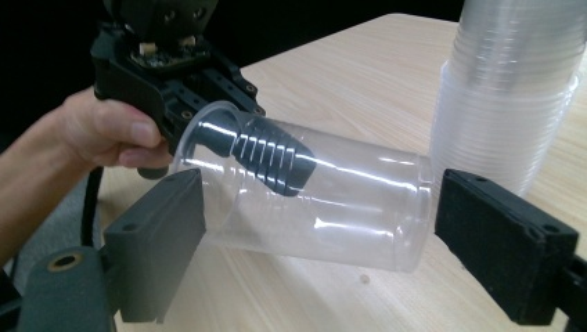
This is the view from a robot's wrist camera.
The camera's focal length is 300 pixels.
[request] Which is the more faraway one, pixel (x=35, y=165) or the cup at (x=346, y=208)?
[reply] Pixel (x=35, y=165)
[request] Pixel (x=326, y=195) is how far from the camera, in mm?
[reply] 125 mm
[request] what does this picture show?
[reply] it shows a hand-held black gripper with a clear plastic cup on one of its fingers, over a wooden table near a stack of similar cups.
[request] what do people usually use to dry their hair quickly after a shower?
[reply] a hair dryer
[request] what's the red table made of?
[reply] it's not red, it's light wood-coloured
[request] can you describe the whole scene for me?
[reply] a clear plastic cup is held on its side above a light wooden table, with a dark ridged gripper finger reaching inside it. a person's hand holds the black device on the left, and a stack of clear cups stands on the right. dark gripper jaws show at the lower left and right edges.
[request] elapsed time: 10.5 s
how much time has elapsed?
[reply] 10.5 seconds have elapsed.
